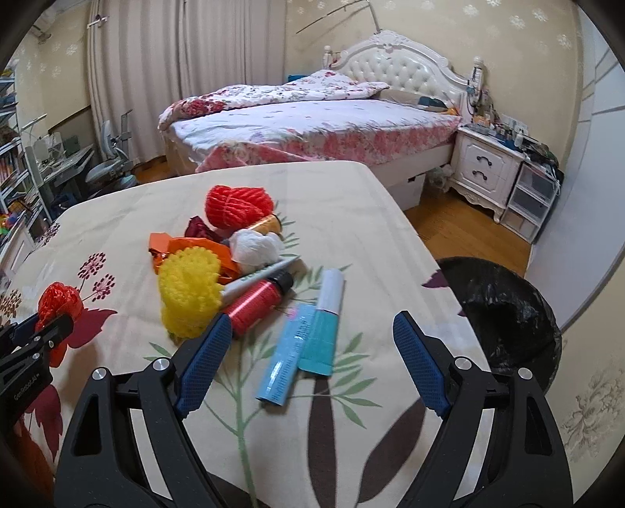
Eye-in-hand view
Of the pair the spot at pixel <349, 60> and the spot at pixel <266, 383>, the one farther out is the spot at pixel <349, 60>.
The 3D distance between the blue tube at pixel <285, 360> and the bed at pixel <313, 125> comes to 79 cm.
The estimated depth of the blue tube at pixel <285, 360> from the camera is 15 cm.
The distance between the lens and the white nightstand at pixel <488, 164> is 128 cm.
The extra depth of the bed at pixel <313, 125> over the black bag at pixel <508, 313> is 46 cm.
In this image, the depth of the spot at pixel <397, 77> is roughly 176 cm.
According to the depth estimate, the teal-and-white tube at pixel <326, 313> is 18 cm from the camera.
